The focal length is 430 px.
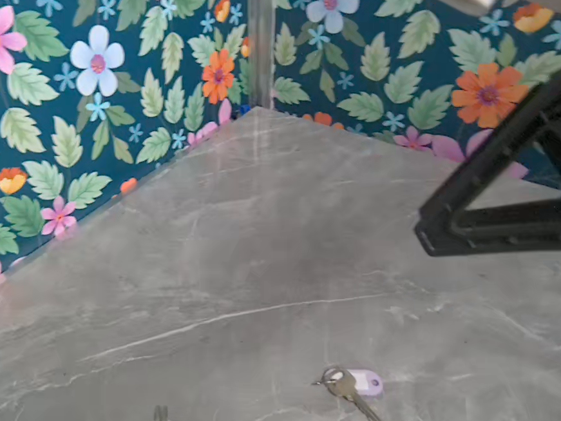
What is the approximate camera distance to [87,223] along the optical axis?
57.3cm

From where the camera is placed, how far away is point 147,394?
0.389 metres

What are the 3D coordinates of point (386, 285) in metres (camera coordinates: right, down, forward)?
(0.106, 0.077, 0.514)

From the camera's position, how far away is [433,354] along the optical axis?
1.483 ft

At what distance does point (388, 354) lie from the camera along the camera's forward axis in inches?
17.62

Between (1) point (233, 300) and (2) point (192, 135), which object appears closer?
(1) point (233, 300)

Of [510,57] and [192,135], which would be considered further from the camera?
[192,135]

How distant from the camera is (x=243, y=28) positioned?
795 millimetres

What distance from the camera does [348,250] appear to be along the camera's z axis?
0.553 metres

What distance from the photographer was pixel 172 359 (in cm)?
42.1

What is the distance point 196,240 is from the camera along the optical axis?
55.4 centimetres

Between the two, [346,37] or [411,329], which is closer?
[411,329]

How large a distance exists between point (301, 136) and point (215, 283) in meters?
0.338

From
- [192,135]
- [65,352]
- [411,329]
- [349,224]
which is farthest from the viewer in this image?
[192,135]

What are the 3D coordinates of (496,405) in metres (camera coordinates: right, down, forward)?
(0.172, 0.153, 0.420)

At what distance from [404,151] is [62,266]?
52.4 cm

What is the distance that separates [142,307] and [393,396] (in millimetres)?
259

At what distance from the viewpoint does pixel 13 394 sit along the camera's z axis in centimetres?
37.4

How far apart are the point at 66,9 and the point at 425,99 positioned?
0.548 m

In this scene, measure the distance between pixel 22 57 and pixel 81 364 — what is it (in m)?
0.343

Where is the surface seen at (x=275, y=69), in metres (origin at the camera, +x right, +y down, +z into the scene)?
(-0.018, -0.253, 0.864)

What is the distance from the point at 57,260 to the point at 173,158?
278 millimetres

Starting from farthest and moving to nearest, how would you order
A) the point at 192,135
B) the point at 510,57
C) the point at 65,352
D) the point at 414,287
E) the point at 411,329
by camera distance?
the point at 192,135 → the point at 510,57 → the point at 414,287 → the point at 411,329 → the point at 65,352
